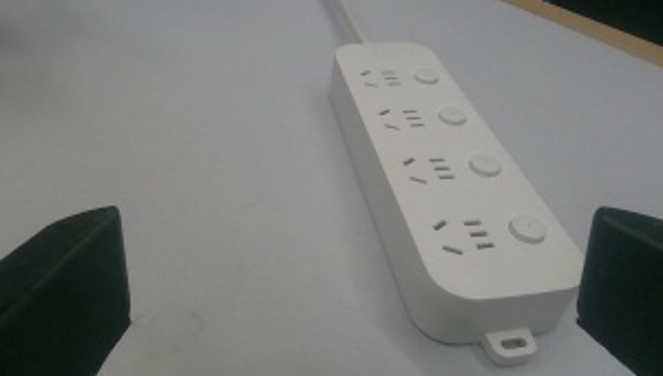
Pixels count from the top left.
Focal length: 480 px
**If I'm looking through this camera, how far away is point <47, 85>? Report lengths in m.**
0.302

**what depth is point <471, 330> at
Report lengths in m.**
0.192

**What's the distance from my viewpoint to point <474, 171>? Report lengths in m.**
0.233

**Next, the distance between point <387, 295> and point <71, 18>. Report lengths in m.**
0.338

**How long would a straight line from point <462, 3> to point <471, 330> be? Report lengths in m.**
0.370

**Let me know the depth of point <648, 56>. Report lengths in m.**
0.437

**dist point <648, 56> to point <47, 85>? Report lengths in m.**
0.483

